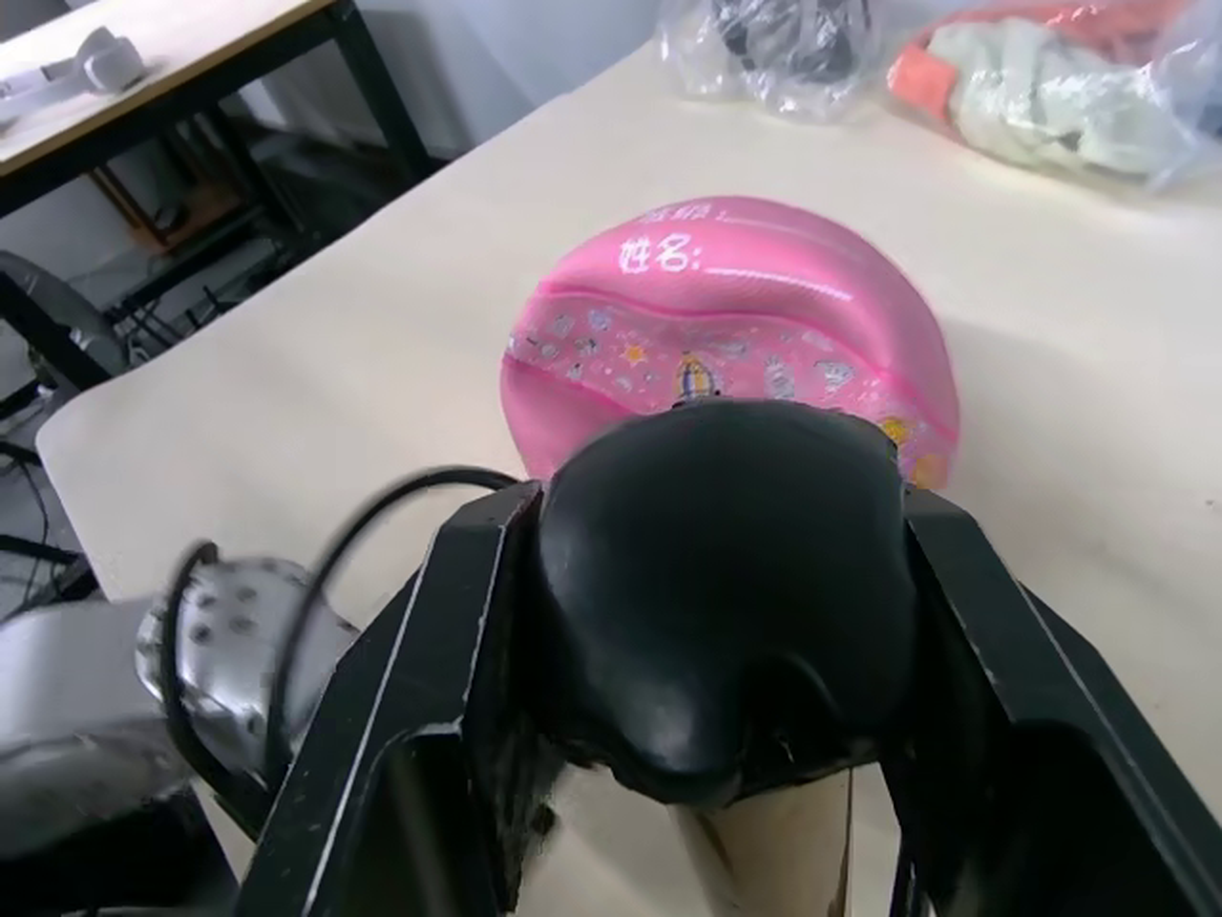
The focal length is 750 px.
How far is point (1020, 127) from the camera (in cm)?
45.7
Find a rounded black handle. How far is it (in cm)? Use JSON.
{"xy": [716, 581], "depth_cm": 6.3}
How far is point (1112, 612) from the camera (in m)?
0.286
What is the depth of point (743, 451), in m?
0.071
